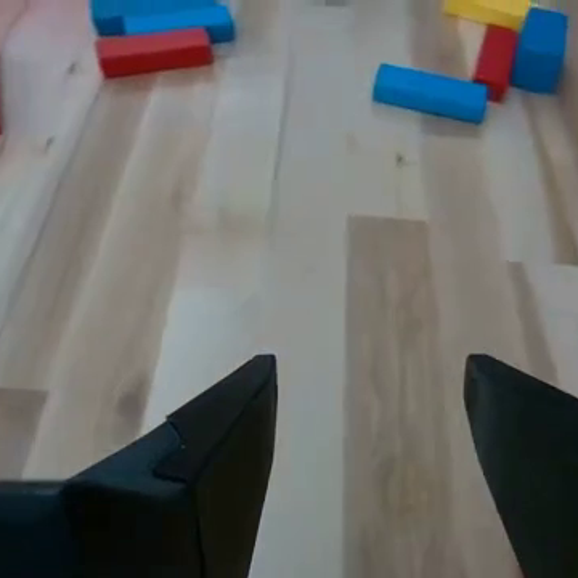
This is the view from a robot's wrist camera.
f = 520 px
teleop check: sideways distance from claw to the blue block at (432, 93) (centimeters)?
6.2 cm right

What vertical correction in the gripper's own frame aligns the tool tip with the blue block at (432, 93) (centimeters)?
6.3 cm up

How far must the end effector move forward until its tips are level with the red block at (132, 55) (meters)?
0.280 m

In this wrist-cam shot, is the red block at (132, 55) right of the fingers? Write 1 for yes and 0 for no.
0

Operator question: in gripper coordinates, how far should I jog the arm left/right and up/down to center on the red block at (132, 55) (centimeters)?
13.7 cm left, 8.7 cm up

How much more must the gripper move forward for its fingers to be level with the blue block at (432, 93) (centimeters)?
26.7 cm

